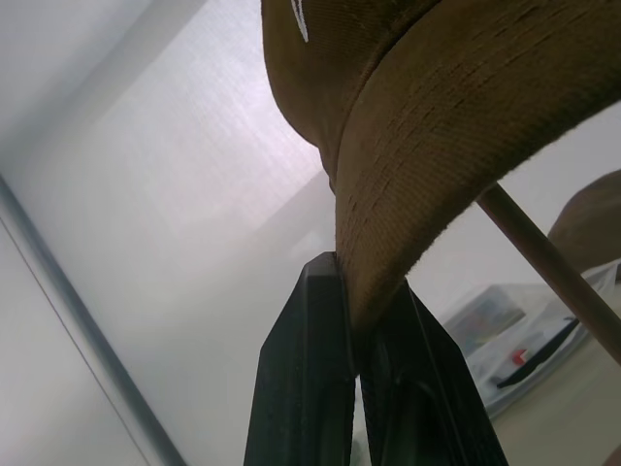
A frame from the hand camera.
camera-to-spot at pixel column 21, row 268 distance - 0.837 metres
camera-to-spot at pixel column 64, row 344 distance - 0.853 metres
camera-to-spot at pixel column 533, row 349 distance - 0.420 metres
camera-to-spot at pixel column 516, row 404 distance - 0.377 metres
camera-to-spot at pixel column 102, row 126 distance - 0.808 metres
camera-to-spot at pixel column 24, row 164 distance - 0.850 metres
